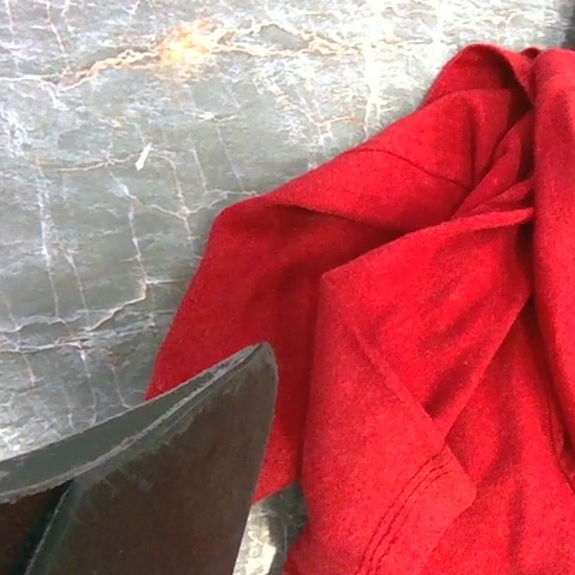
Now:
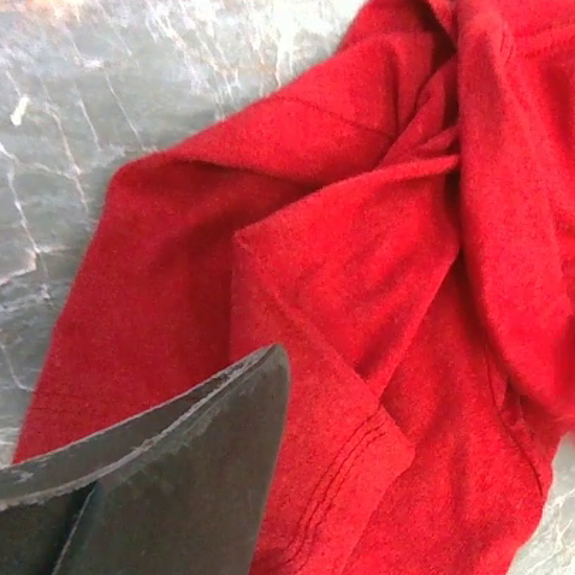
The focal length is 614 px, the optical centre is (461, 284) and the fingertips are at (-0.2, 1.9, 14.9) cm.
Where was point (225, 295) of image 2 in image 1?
[309, 332]
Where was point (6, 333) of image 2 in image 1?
[116, 356]
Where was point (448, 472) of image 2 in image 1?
[506, 514]
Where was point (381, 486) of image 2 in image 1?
[442, 523]
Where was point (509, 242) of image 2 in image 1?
out of view
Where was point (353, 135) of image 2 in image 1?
[432, 184]
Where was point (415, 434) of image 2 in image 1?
[477, 474]
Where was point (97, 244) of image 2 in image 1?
[198, 278]
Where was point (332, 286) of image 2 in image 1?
[406, 327]
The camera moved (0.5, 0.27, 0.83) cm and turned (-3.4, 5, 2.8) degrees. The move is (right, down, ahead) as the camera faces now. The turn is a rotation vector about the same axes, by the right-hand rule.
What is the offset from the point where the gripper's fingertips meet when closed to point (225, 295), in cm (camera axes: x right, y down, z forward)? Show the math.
In image 1: (309, 332)
Lens distortion: small
With the camera's turn undone = (309, 332) rotated by (3.4, -5, -2.8) degrees = (253, 305)
Disparity in x = 253 - 225 = 28 px
Pixels from centre = 253 - 461 = -208 px
Depth = (focal length * move right - pixels from centre * move ahead) / disparity = (614 * 0.5 - (-208) * 0.83) / 28 = (307 - (-172.64)) / 28 = 479.64 / 28 = 17.1 cm
Right of the camera = (x - centre x) * depth / focal length = (225 - 461) * 17.1 / 614 = -6.6 cm
Down from the camera = (y - centre y) * depth / focal length = (295 - 284) * 17.1 / 614 = 0.3 cm
From the fingertips = (right, down, depth) - fingertips = (-6.6, 0.3, 17.1) - (-0.2, 1.9, 14.9) = (-6.4, -1.6, 2.2) cm
Between the fingers? no
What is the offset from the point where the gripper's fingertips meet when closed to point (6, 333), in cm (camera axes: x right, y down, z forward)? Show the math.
In image 1: (116, 356)
Lens distortion: small
With the camera's turn undone = (116, 356) rotated by (3.4, -5, -2.8) degrees = (47, 341)
Disparity in x = 47 - 6 = 41 px
Pixels from centre = 47 - 461 = -414 px
Depth = (focal length * move right - pixels from centre * move ahead) / disparity = (614 * 0.5 - (-414) * 0.83) / 41 = (307 - (-343.62)) / 41 = 650.62 / 41 = 15.9 cm
Right of the camera ~ -12.0 cm
Down from the camera ~ 1.3 cm
From the fingertips = (right, down, depth) - fingertips = (-12.0, 1.3, 15.9) - (-0.2, 1.9, 14.9) = (-11.8, -0.6, 1.0) cm
Between the fingers? no
